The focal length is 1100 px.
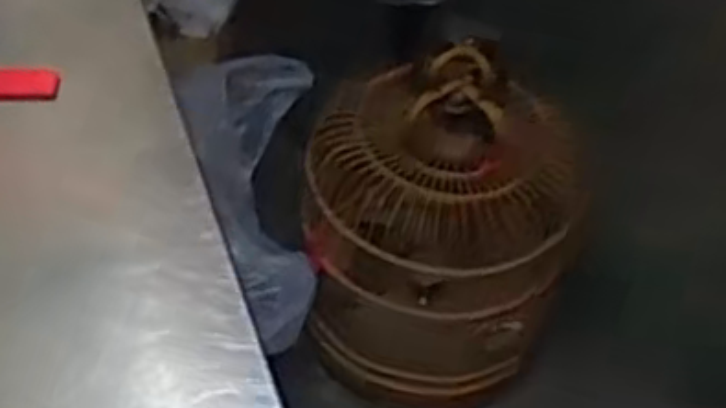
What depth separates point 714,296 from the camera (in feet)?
4.673

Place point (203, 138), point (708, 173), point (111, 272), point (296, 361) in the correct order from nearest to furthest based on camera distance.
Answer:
point (111, 272) → point (203, 138) → point (296, 361) → point (708, 173)

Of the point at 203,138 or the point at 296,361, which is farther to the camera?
the point at 296,361

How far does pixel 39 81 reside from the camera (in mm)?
698

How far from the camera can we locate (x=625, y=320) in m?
1.418

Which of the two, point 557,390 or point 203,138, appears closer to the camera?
point 203,138

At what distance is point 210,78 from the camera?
3.859 feet

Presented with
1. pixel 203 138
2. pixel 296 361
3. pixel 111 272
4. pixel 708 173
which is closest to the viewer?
pixel 111 272

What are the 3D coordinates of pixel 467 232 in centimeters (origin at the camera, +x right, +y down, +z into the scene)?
(12.5, 3.4, 131.6)

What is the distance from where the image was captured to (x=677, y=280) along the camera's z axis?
56.08 inches

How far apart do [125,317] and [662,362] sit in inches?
39.06

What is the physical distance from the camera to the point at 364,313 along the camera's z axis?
1.393 metres

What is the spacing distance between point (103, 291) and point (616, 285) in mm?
951

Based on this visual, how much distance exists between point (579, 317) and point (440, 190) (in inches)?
12.66

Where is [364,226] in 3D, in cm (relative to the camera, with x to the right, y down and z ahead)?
(0.2, 2.7, 130.5)

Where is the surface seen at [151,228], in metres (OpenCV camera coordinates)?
(-0.117, 0.014, 0.623)

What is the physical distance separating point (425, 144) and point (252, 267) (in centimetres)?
29.9

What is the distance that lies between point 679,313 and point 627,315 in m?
0.069

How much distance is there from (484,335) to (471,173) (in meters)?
0.269

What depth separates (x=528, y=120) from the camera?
1356 mm

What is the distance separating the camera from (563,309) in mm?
1412

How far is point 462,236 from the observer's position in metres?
1.317

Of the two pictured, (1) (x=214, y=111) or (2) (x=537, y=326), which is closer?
(1) (x=214, y=111)
